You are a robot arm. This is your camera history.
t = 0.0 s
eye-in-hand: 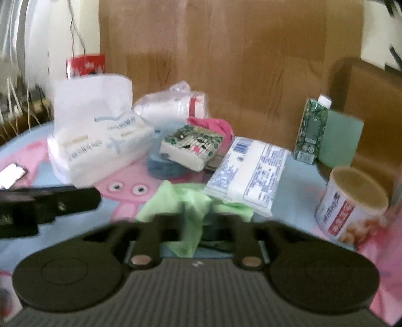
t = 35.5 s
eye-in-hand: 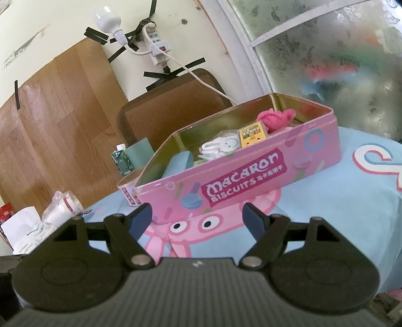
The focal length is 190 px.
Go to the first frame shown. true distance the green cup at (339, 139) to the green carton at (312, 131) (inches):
1.8
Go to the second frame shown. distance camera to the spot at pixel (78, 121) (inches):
18.3
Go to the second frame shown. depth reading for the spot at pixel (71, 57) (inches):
15.6
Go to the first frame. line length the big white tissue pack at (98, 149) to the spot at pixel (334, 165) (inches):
12.8
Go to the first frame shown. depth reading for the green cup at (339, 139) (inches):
8.3
